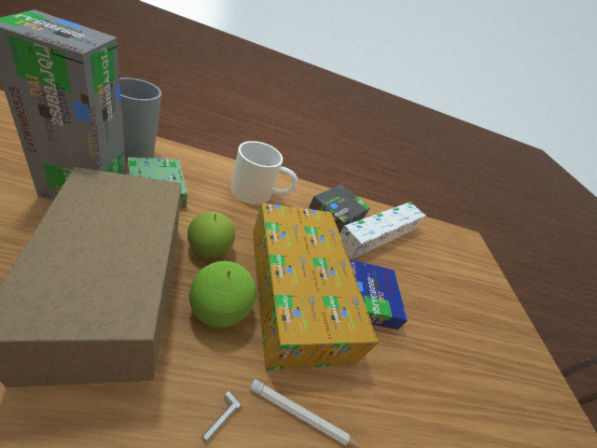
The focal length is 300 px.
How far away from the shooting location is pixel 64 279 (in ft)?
0.79

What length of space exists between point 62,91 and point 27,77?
30 millimetres

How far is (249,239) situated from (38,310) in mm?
259

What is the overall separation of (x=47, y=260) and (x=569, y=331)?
2556mm

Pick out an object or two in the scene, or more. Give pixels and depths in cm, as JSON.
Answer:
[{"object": "box", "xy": [380, 294], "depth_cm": 41.4}, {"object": "pencil", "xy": [303, 413], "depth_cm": 29.4}, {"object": "cup", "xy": [139, 117], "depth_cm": 43.0}, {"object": "mug", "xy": [257, 177], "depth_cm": 46.9}]

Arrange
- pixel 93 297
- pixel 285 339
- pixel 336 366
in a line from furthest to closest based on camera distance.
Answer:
pixel 336 366 → pixel 285 339 → pixel 93 297

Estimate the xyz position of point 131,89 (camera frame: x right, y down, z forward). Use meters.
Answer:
(-0.249, -0.202, 0.455)

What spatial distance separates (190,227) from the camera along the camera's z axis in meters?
0.38

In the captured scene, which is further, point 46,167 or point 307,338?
point 46,167

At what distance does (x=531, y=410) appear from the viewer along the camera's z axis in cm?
39.0

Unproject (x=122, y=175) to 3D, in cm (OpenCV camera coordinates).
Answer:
(-19.7, -5.4, 34.0)

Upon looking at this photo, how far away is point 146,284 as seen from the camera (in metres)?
0.26

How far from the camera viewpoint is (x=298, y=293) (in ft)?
1.09

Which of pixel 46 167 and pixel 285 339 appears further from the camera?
pixel 46 167

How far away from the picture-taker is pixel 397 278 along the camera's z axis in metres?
0.49

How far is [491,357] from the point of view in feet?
1.42

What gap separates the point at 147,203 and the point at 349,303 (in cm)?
24.6

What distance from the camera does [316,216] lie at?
439 millimetres
